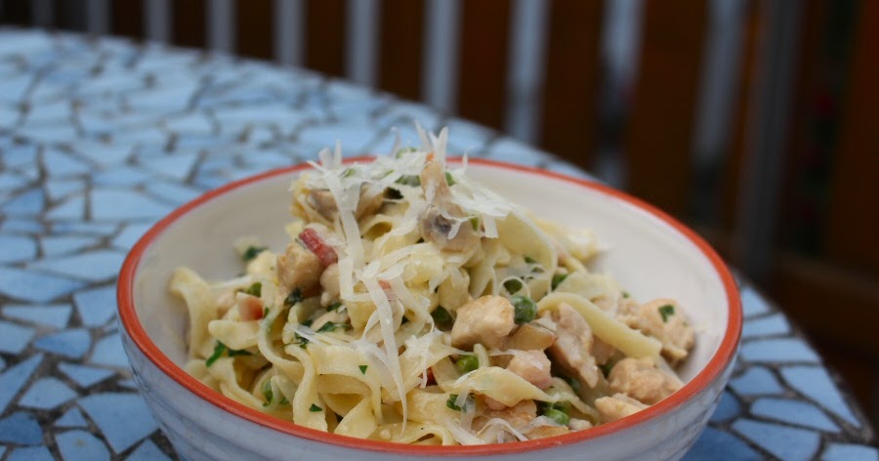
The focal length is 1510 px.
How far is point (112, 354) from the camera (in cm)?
51.3
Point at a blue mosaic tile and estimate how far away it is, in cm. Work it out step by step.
Pixel: (85, 265)
Edges: (31, 267), (121, 263)
Size in pixels = √((121 − 31)² + (267 − 263)²) = 90 px
Physical size ≈ 3.4 cm
Depth = focal length × physical size ÷ size in pixels = 1510 × 3.4 ÷ 90 = 57.0 cm
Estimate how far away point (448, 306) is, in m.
0.451
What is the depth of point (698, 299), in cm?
48.4
